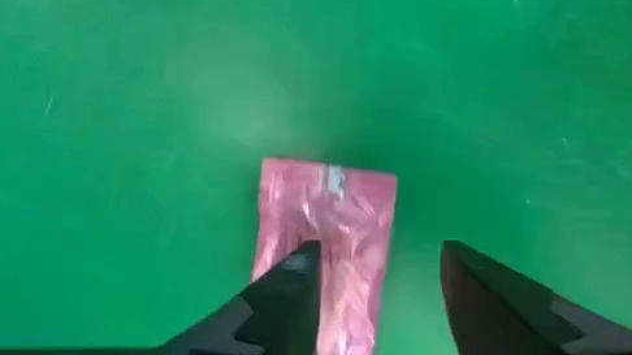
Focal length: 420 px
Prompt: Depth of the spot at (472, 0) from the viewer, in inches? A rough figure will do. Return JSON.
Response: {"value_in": 6}

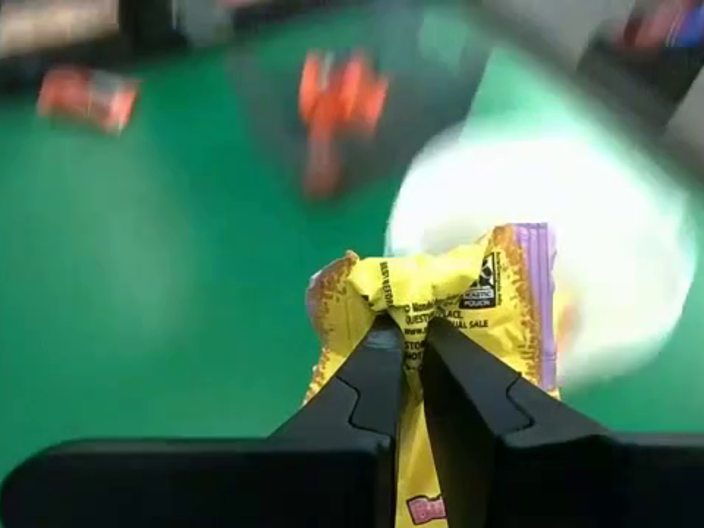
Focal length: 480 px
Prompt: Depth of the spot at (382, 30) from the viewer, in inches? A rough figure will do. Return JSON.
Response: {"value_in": 21}

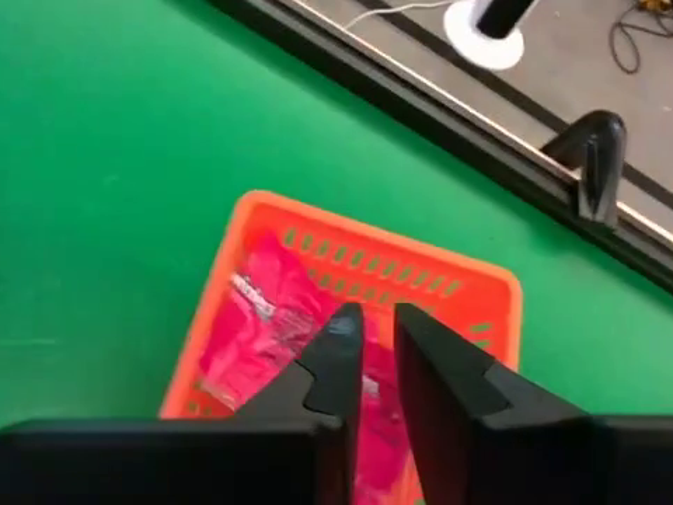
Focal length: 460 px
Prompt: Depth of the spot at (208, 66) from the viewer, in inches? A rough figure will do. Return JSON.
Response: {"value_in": 10}

